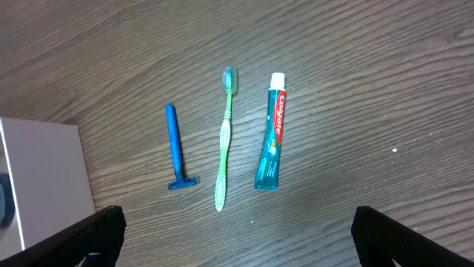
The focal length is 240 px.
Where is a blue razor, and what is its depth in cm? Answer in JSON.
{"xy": [183, 182], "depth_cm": 31.9}
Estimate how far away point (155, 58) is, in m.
0.352
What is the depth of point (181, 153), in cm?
33.3
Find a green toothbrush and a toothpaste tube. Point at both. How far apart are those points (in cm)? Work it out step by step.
Green toothbrush: pixel (229, 73), depth ≈ 30.9 cm
Toothpaste tube: pixel (269, 163), depth ≈ 29.4 cm
Gap in the image plane ≈ 12.3 cm
Depth gap = 30.9 − 29.4 = 1.5 cm
Total distance = √(gap in the image plane² + depth gap²) = √(12.3² + 1.5²) = 12.4 cm
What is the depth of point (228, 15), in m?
0.336
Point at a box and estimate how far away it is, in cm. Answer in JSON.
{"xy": [41, 156], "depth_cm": 29.4}
